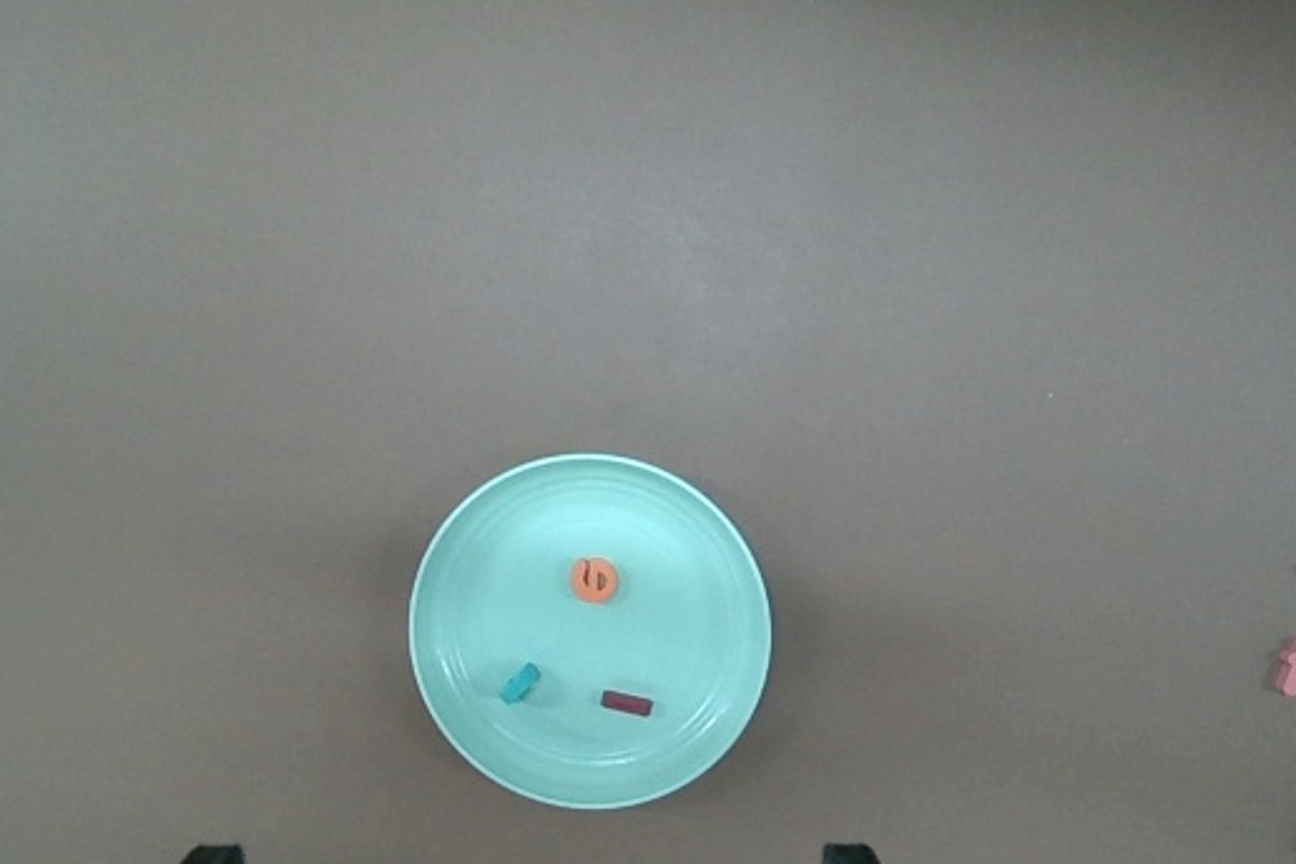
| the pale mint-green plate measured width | 19.5 centimeters |
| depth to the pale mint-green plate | 54.3 centimeters |
